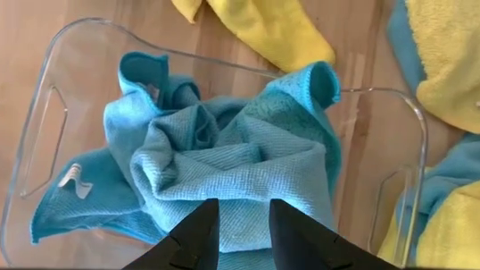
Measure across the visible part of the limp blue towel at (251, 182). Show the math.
True span ~ 19.5 cm
Edges: (104, 120), (332, 217)
Span in the image = sqrt((332 - 104)**2 + (217 - 120)**2) = 248 px
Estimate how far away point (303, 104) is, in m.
0.192
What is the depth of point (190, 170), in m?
0.195
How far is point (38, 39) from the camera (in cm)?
28.6
